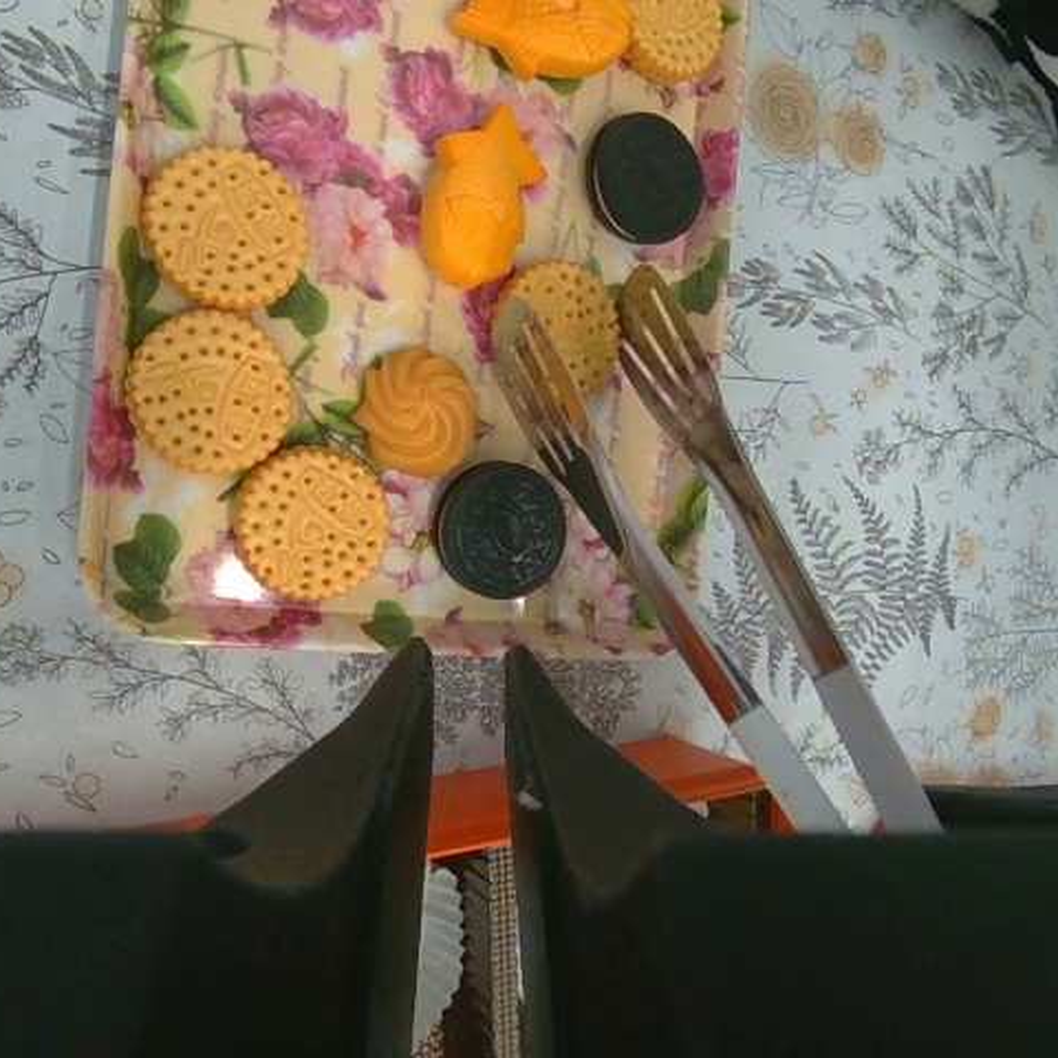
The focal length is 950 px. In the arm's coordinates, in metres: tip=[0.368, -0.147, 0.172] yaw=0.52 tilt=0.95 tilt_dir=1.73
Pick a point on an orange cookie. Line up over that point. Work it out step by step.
Orange cookie: at (565, 307)
Going straight down, the gripper lands at: (249, 593)
Gap right in the picture ≈ 0.103 m
Gap up in the picture ≈ 0.095 m
Picture right, in the arm's axes = (cos(yaw), sin(yaw)) = (cos(0.52), sin(0.52)) = (0.868, 0.497)
Picture up, in the arm's axes = (-sin(yaw), cos(yaw)) = (-0.497, 0.868)
Move = gap right × picture right + gap up × picture up = 0.103 × (0.868, 0.497) + 0.095 × (-0.497, 0.868) = (0.042, 0.134) m
New position = tip + move = (0.368, -0.147) + (0.042, 0.134) = (0.410, -0.013) m
Length of the move = √(0.042² + 0.134²) = 0.140 m
Lined up before moving (within 0.02 m)? 0.140 ≥ 0.02, so no
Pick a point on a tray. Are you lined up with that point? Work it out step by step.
Tray: at (109, 331)
Going straight down, the gripper lands at: (249, 593)
Gap right in the picture ≈ -0.041 m
Gap up in the picture ≈ 0.074 m
Picture right, in the arm's axes = (cos(yaw), sin(yaw)) = (cos(0.52), sin(0.52)) = (0.868, 0.497)
Picture up, in the arm's axes = (-sin(yaw), cos(yaw)) = (-0.497, 0.868)
Move = gap right × picture right + gap up × picture up = -0.041 × (0.868, 0.497) + 0.074 × (-0.497, 0.868) = (-0.072, 0.044) m
New position = tip + move = (0.368, -0.147) + (-0.072, 0.044) = (0.296, -0.103) m
Length of the move = √((-0.072)² + 0.044²) = 0.084 m
Lined up (within 0.02 m)? 0.084 ≥ 0.02, so no
